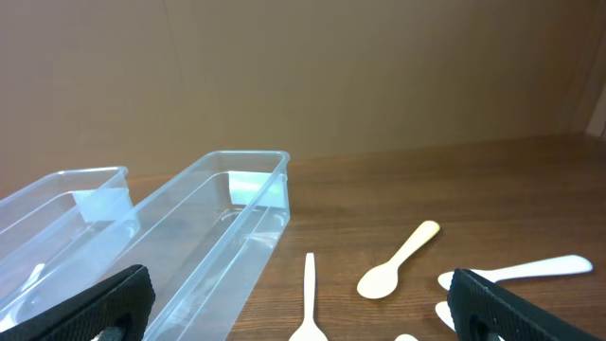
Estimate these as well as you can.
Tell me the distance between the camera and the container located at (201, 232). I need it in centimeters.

42.4

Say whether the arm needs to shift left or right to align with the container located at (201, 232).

left

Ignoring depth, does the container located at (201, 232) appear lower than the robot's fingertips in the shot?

no

